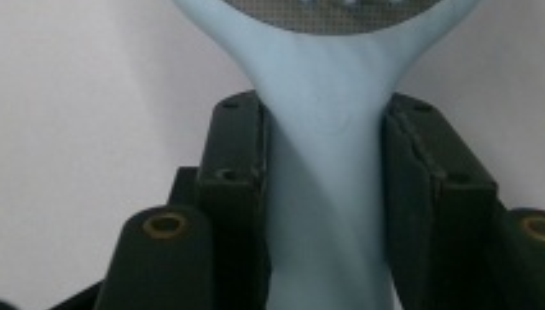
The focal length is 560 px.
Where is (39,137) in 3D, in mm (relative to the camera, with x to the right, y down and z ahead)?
(-62, -5, 148)

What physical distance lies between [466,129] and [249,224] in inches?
3.51

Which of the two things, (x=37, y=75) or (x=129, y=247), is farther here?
(x=37, y=75)

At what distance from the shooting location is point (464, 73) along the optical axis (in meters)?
0.144

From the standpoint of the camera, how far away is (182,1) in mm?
96

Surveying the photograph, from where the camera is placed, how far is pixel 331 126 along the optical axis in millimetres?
91

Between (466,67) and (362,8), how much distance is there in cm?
6.3

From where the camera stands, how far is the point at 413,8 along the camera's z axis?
93 mm

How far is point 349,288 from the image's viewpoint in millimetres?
88

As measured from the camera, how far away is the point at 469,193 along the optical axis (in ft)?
0.232

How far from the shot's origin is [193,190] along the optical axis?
0.270 feet

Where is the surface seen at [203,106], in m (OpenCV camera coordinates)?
(-0.018, -0.013, 0.147)

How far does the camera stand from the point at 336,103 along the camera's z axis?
0.092 meters

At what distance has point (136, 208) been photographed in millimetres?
146

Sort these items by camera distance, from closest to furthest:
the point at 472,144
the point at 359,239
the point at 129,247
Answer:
the point at 129,247
the point at 359,239
the point at 472,144

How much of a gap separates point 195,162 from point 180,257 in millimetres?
83

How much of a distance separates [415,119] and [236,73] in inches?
2.68

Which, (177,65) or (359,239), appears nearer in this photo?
(359,239)

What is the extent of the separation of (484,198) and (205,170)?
36mm

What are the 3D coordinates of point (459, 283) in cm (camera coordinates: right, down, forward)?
(2.4, 1.6, 7.4)

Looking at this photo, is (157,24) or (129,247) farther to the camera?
(157,24)

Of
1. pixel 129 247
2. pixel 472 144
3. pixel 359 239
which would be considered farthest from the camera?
pixel 472 144

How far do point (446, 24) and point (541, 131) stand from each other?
0.210ft
